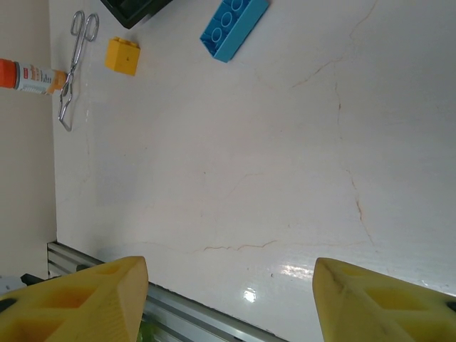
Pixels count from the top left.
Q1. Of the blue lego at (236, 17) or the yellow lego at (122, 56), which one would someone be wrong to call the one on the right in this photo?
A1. The yellow lego.

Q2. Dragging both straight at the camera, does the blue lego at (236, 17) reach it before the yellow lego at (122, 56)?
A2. Yes.

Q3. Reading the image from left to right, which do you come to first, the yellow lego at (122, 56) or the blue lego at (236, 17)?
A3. The yellow lego.

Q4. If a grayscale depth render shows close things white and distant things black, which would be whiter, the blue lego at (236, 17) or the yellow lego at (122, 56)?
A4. The blue lego.

